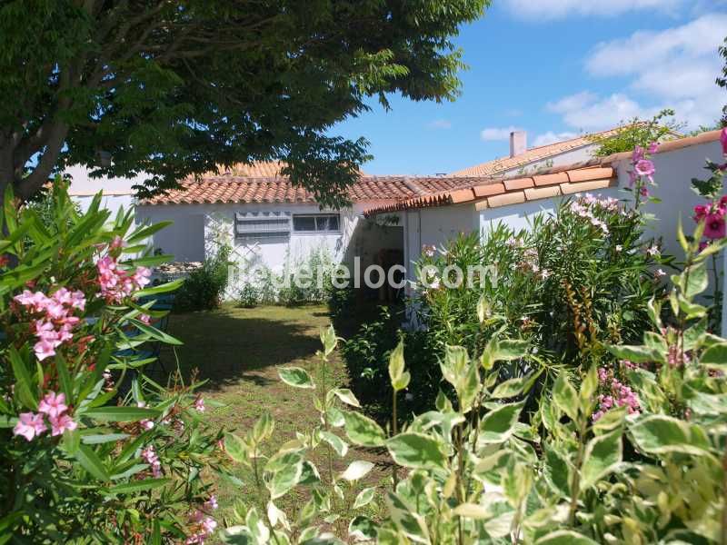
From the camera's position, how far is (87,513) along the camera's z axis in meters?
1.67

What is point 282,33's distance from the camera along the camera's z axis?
6.87 metres

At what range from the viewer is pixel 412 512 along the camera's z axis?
97 centimetres

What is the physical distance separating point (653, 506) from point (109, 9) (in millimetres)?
8756

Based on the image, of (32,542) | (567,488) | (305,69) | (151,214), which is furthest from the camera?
(151,214)

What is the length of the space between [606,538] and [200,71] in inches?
324

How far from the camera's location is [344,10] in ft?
23.5

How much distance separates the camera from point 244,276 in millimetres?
15695

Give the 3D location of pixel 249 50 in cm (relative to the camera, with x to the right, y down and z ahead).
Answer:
(-157, -306, 734)

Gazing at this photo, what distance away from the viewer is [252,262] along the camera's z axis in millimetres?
15781

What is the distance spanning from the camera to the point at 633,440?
36.8 inches

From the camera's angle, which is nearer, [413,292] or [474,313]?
[474,313]

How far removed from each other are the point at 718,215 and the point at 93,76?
22.6ft

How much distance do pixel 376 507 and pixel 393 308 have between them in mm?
7006

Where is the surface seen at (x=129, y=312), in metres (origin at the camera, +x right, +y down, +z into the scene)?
(-0.85, 0.15, 1.94)

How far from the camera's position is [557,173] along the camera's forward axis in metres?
5.88

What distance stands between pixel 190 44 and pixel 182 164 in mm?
1708

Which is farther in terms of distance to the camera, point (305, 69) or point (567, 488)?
point (305, 69)

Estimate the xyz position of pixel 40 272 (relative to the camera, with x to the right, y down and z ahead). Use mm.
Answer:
(-949, 1, 1564)

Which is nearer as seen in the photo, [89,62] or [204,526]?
[204,526]

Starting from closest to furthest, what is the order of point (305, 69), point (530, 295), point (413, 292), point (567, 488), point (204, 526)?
point (567, 488)
point (204, 526)
point (530, 295)
point (305, 69)
point (413, 292)

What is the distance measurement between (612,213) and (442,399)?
13.3 ft

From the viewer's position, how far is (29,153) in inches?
277
